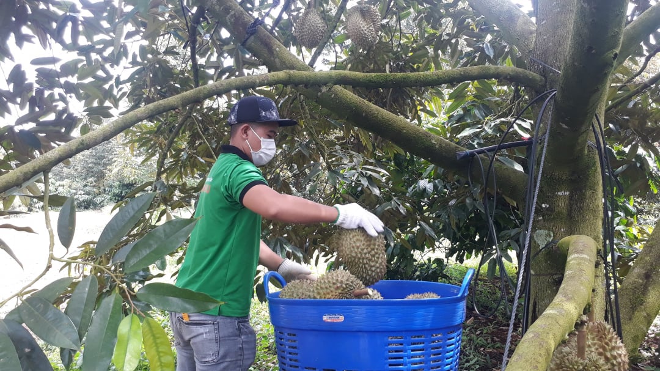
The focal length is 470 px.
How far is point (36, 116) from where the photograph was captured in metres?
1.84

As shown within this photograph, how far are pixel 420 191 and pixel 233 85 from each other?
5.16 feet

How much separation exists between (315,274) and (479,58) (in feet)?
4.58

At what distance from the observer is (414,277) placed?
12.3 feet

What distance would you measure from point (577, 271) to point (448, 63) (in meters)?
2.29

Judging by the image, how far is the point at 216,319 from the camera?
5.23 feet

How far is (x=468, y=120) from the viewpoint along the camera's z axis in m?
2.23

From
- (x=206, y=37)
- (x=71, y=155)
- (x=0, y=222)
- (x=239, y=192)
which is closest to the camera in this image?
(x=71, y=155)

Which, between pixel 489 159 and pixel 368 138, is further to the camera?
pixel 368 138

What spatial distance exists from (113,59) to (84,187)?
67.2ft

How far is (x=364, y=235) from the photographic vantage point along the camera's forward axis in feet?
5.46

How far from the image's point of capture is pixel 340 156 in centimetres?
199

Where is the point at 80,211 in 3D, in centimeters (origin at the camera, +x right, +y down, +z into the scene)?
(-1042, 107, 1953)

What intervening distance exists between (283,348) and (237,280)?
0.33m

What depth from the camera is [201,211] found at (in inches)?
67.7

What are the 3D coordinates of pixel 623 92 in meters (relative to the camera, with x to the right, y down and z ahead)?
(1.56, -0.49, 2.48)

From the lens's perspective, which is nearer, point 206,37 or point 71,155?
point 71,155

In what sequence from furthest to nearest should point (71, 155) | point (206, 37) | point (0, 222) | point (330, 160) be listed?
1. point (0, 222)
2. point (206, 37)
3. point (330, 160)
4. point (71, 155)

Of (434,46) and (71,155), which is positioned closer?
(71,155)

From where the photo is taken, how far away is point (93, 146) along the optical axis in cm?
102

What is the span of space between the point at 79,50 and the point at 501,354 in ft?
9.65

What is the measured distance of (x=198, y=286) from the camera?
5.31ft

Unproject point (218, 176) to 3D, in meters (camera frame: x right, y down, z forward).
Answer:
(-0.39, -0.03, 1.65)
